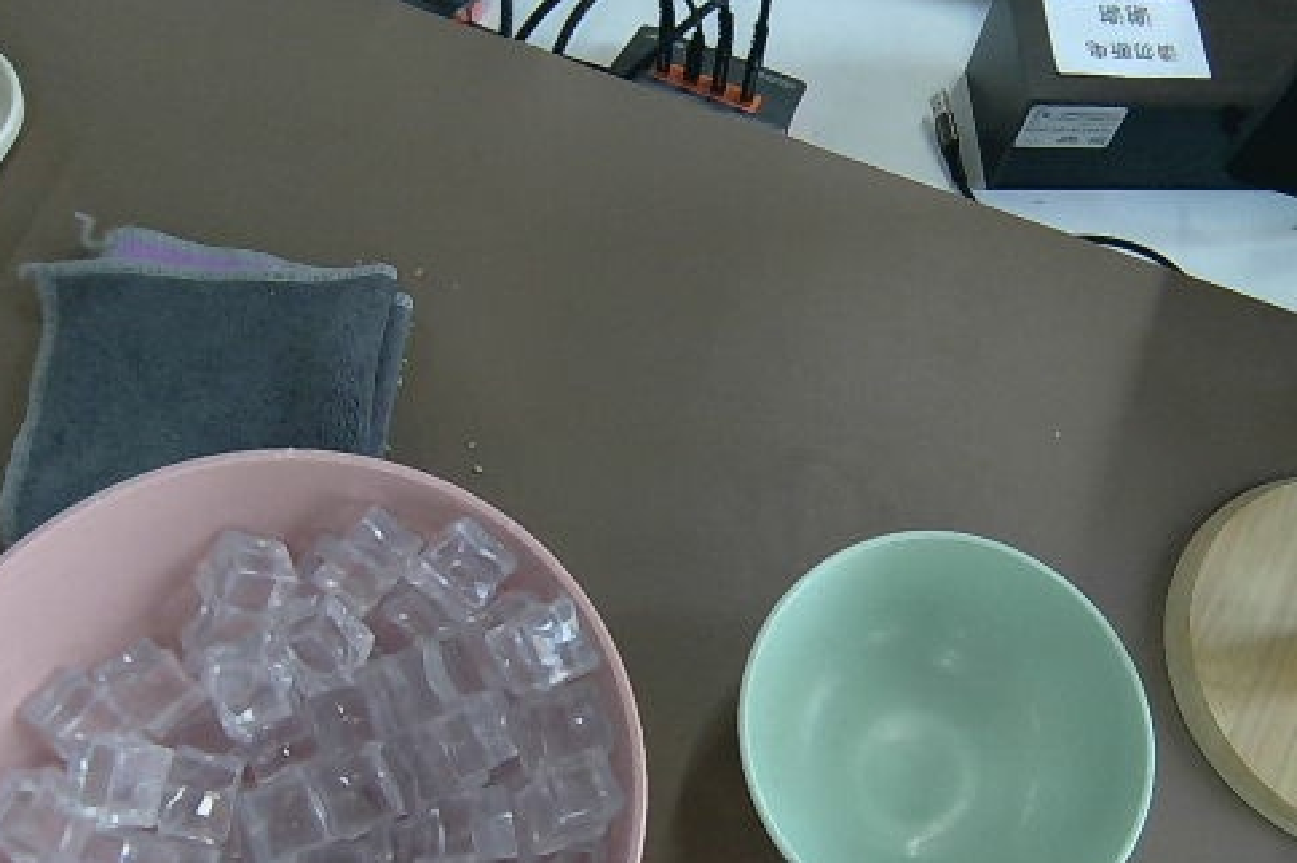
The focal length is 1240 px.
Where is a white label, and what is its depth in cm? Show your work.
Pixel: (1129, 33)
Endpoints: (1050, 34), (1205, 40)
Size in pixels = sqrt((1205 - 1050)^2 + (40 - 34)^2) = 155 px
Real size: about 8.2 cm
Depth = focal length * real size / size in pixels = 1240 * 8.2 / 155 = 65.6 cm
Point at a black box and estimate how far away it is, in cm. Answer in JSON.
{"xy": [1142, 148], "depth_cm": 63.9}
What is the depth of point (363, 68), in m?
0.51
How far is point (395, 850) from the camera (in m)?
0.36
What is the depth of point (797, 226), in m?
0.52
